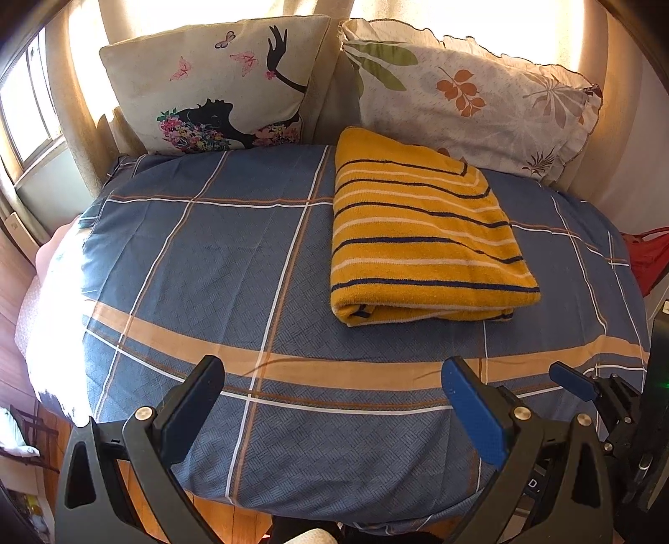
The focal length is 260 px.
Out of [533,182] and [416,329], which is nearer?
[416,329]

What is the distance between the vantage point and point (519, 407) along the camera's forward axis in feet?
0.206

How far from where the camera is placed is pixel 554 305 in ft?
0.791

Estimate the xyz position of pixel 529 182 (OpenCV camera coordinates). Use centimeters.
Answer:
(39.2, -19.7, 37.5)

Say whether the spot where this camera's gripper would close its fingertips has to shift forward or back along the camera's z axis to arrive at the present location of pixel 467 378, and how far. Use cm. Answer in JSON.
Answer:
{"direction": "back", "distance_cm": 4.4}

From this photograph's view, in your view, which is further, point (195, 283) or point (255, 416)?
point (195, 283)

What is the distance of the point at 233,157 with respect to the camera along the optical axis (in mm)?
388

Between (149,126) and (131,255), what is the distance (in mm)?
242

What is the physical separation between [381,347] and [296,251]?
0.137 metres

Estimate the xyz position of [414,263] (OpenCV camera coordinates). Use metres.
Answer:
(0.071, -0.016, 0.217)

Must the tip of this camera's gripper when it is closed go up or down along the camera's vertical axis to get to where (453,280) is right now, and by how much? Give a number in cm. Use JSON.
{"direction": "up", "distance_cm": 3.5}

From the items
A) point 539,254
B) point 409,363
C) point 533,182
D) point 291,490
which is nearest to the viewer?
point 291,490

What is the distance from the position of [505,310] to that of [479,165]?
0.312 metres

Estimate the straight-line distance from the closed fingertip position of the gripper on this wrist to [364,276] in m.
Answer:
0.092

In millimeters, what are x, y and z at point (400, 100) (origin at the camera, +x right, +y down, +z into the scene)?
(105, -282, 319)

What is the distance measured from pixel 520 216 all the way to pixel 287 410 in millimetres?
417

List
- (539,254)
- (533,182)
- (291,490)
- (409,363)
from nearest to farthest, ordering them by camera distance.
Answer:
(291,490)
(409,363)
(539,254)
(533,182)

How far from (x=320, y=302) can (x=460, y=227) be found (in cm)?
16.2

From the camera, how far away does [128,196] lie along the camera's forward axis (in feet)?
1.116

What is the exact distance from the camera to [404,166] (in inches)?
11.22

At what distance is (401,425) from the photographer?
0.608ft

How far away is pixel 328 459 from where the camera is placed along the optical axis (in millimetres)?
169

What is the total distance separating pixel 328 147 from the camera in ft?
1.321

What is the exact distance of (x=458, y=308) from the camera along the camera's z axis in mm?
206

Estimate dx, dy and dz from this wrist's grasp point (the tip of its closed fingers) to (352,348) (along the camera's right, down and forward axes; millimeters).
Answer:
(17, 26, 95)

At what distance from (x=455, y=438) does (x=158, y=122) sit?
0.590 metres

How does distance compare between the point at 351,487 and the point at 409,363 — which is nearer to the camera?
the point at 351,487
